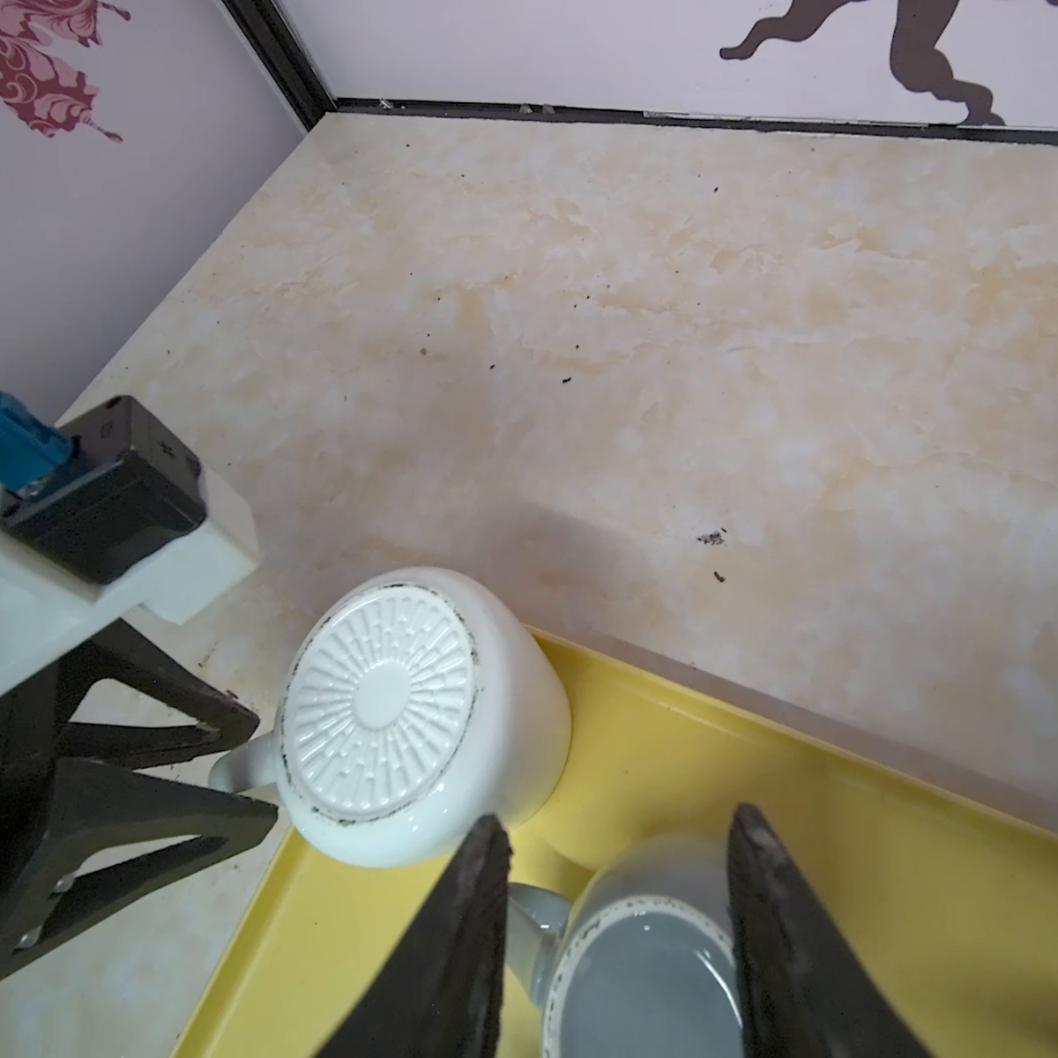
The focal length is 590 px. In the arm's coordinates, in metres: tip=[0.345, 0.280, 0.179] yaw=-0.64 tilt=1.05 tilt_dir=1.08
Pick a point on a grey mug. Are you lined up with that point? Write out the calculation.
Grey mug: at (642, 971)
Where the gripper would land, going straight down: (684, 871)
Gap right in the picture ≈ -0.011 m
Gap up in the picture ≈ -0.019 m
Picture right, in the arm's axes = (cos(yaw), sin(yaw)) = (cos(-0.64), sin(-0.64)) = (0.802, -0.597)
Picture up, in the arm's axes = (-sin(yaw), cos(yaw)) = (0.597, 0.802)
Move = gap right * picture right + gap up * picture up = -0.011 * (0.802, -0.597) + (-0.019) * (0.597, 0.802) = (-0.020, -0.009) m
Goal = tip + move = (0.345, 0.280) + (-0.020, -0.009) = (0.325, 0.271) m
Length of the move = sqrt((-0.020)^2 + (-0.009)^2) = 0.022 m
Lined up (within 0.02 m)? 0.022 >= 0.02, so no
